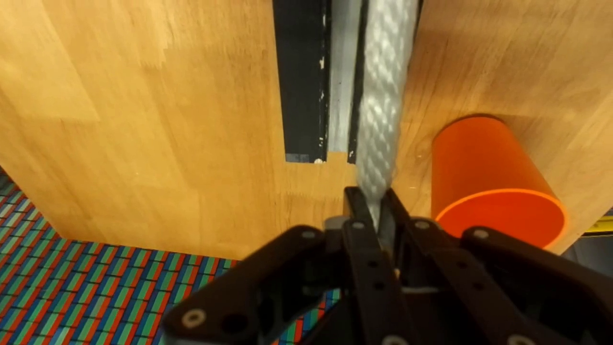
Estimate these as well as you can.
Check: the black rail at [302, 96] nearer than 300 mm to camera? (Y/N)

Y

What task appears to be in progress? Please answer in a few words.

Manipulating a rope

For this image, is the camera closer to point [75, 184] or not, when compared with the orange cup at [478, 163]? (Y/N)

N

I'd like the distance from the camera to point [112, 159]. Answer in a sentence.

It's roughly 349 mm from the lens.

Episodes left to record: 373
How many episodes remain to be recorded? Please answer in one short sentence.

There are 373 episodes left to record.

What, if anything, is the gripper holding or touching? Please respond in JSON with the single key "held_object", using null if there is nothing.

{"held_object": "light grey rope"}

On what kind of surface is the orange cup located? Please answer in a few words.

On a wooden surface

